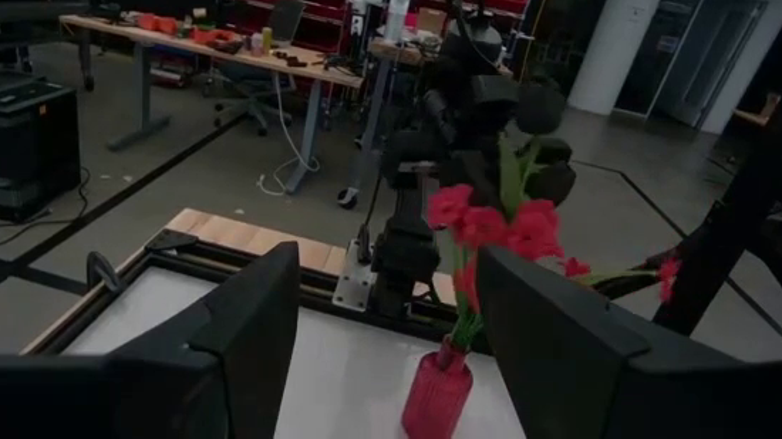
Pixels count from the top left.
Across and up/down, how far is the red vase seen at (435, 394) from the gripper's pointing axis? right by 0.078 m, down by 0.315 m
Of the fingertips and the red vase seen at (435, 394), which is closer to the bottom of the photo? the red vase seen at (435, 394)
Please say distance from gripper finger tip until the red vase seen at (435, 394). 0.431 m
